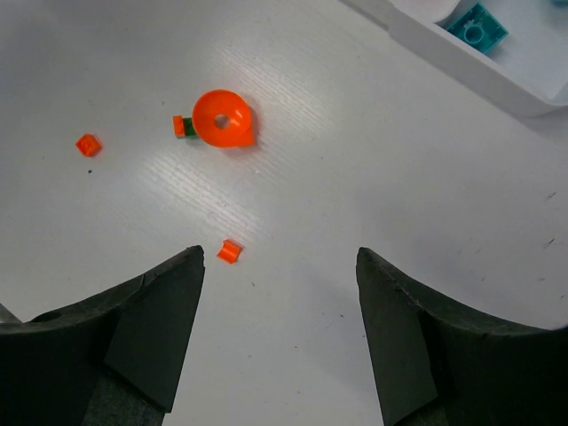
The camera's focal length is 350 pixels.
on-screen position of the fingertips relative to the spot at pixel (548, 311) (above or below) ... Above.
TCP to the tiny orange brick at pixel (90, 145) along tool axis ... 0.175 meters.
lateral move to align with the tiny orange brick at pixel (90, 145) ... 0.187 meters to the left.
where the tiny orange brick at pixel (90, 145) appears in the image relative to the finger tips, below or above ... Above.
